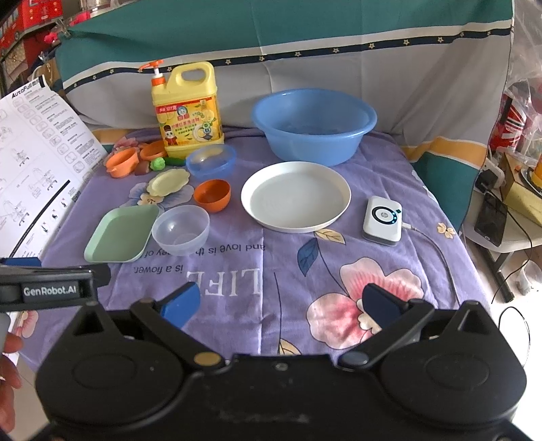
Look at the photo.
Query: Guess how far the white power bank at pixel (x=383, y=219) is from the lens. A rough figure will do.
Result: 38 centimeters
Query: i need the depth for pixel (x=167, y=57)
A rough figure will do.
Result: 55 centimeters
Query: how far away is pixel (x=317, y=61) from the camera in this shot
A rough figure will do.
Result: 53 centimeters
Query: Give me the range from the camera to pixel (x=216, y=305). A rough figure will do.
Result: 30 centimeters
